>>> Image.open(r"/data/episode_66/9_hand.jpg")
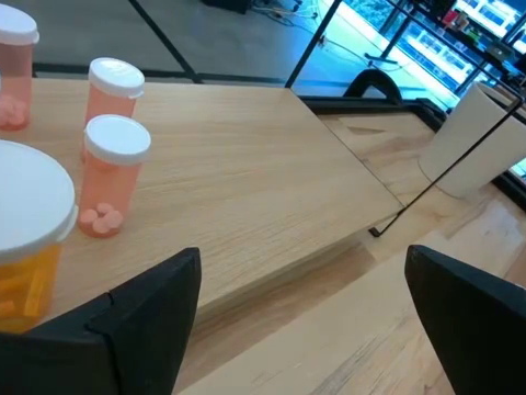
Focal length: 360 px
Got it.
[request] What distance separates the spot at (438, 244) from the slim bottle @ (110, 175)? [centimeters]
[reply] 38.9
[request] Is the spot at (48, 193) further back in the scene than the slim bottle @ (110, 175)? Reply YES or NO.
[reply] NO
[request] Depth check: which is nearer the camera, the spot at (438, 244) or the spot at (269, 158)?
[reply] spot at (269, 158)
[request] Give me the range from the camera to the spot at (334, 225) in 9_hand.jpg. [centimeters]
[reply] 28.5
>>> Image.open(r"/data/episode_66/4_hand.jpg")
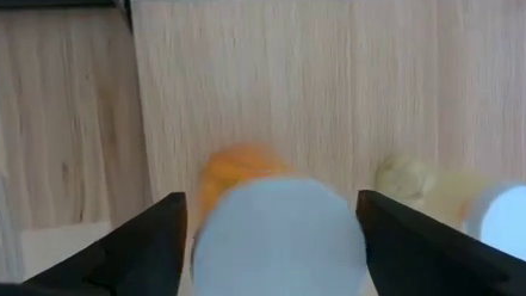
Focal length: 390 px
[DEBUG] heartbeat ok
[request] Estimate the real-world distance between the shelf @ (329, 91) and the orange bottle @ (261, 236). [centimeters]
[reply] 9.0
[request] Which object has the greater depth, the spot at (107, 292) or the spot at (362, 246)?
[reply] spot at (362, 246)
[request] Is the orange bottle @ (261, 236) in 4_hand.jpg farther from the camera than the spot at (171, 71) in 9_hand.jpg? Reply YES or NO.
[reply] NO
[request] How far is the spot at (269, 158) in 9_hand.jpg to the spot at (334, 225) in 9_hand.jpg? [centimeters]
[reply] 8.1
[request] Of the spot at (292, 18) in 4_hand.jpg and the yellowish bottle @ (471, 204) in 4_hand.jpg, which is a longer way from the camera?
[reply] spot at (292, 18) in 4_hand.jpg
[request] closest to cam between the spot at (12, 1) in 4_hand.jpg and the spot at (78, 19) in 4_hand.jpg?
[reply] spot at (12, 1) in 4_hand.jpg
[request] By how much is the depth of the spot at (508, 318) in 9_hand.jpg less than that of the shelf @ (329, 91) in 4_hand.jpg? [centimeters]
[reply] 10.0
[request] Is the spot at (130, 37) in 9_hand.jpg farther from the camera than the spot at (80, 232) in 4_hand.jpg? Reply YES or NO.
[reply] YES
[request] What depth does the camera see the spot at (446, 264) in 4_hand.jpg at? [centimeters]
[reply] 7.0
